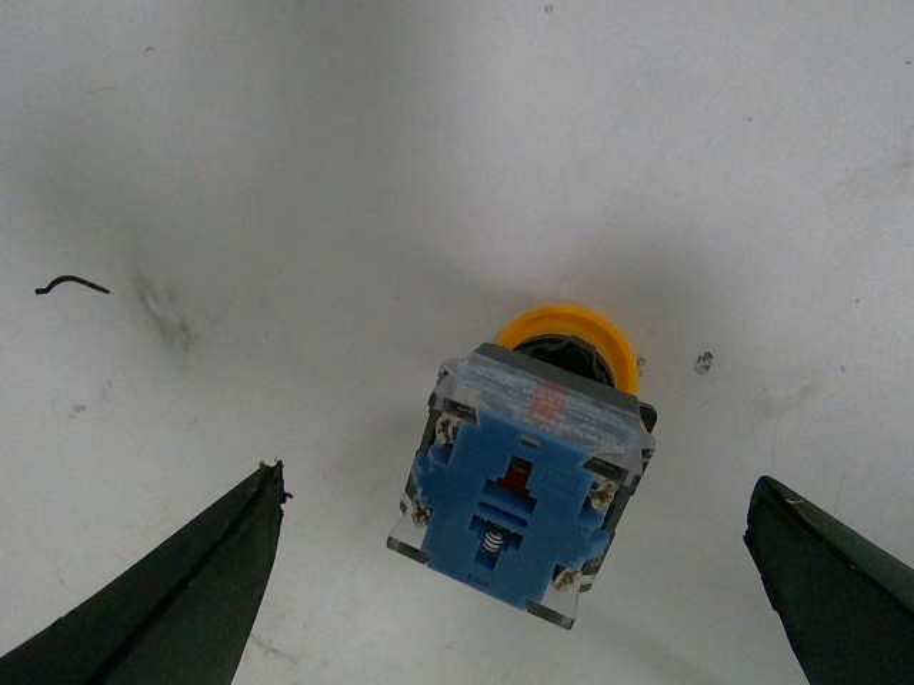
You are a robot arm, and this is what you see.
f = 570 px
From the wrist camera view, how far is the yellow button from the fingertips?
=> 1.4 cm
